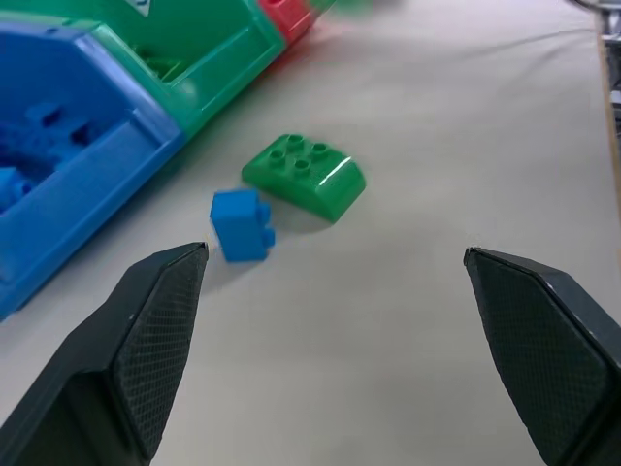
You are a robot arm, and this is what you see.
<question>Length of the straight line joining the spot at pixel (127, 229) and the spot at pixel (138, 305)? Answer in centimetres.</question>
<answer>14.9</answer>
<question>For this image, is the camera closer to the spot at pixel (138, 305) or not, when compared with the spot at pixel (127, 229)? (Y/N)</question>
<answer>Y.</answer>
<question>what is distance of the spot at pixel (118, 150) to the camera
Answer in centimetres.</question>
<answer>17.5</answer>
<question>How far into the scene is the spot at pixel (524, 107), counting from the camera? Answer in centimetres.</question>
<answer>23.2</answer>
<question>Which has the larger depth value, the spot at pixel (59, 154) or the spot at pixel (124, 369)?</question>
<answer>spot at pixel (59, 154)</answer>
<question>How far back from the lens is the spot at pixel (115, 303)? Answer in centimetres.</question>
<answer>6.7</answer>
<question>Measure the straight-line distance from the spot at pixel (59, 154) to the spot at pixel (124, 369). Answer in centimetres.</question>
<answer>19.0</answer>
